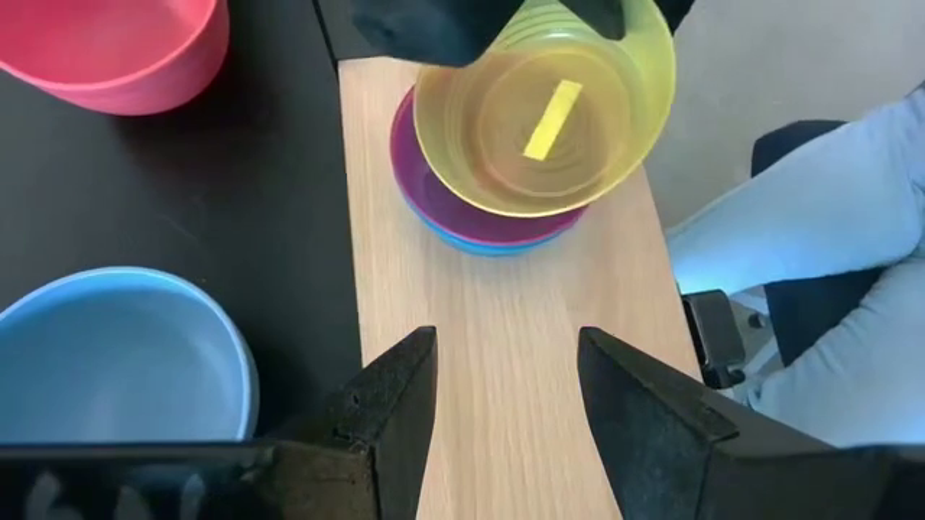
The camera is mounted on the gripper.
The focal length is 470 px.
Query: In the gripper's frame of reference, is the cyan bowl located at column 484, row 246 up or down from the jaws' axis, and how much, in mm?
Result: 26 down
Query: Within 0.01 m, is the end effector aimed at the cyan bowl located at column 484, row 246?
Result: no
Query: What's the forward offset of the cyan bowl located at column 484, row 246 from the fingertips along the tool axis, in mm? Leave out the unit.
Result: 159
